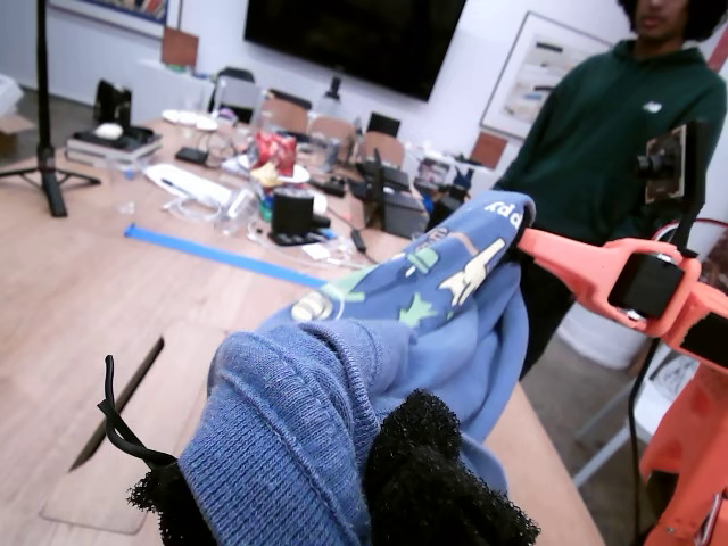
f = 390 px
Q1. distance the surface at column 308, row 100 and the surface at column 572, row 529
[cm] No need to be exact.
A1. 338

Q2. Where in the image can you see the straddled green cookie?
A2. no straddled green cookie visible

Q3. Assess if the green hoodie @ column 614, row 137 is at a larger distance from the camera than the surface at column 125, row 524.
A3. yes

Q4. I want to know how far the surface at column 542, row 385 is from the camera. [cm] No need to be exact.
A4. 189

